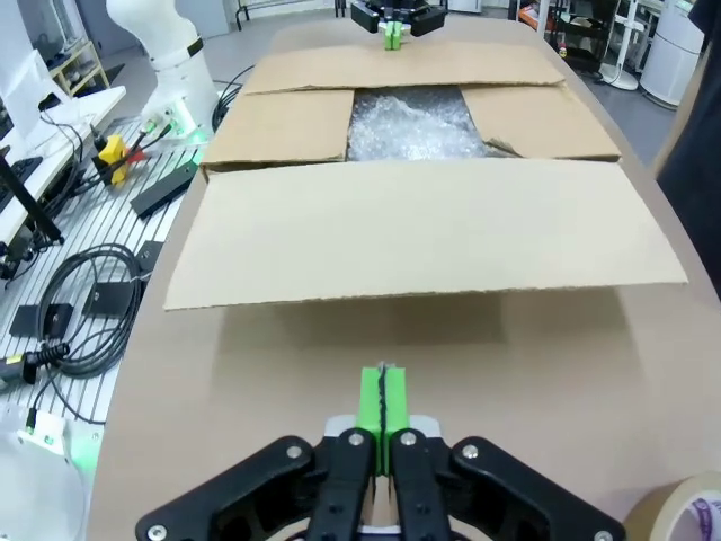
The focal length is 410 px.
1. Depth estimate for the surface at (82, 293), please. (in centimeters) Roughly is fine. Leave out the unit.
56
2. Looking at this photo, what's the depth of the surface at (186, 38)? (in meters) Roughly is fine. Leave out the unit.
0.64
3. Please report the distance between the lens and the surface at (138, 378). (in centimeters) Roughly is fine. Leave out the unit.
31
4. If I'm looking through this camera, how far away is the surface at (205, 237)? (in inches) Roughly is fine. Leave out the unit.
10
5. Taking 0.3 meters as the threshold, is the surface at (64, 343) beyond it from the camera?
Yes.
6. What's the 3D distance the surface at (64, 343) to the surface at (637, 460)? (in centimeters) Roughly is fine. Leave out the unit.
68
